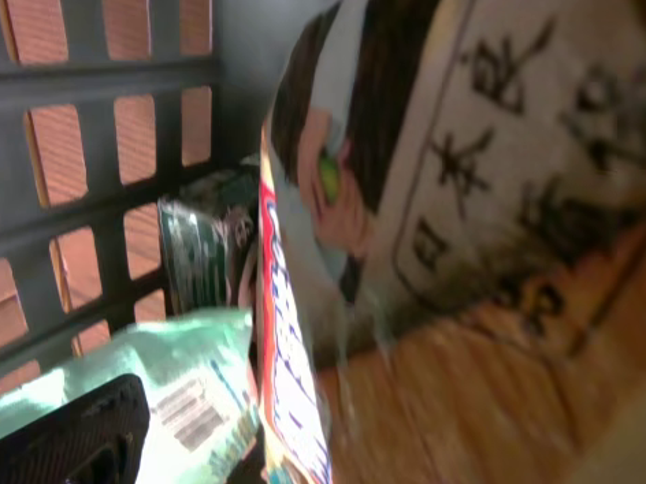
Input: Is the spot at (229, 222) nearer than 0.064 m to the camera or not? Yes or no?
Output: No.
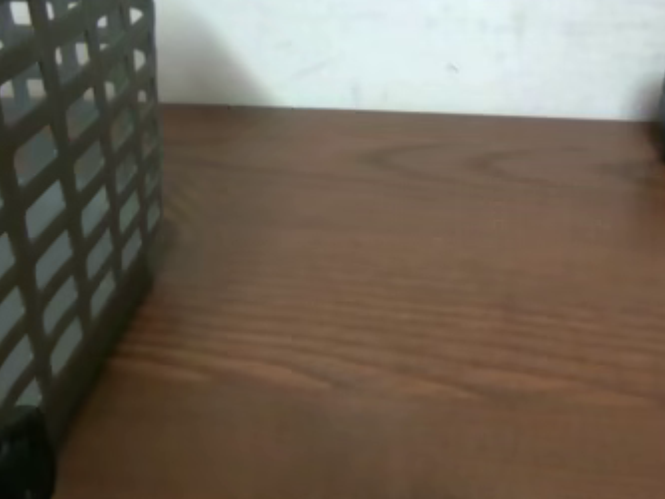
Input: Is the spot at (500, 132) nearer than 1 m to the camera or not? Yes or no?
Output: Yes.
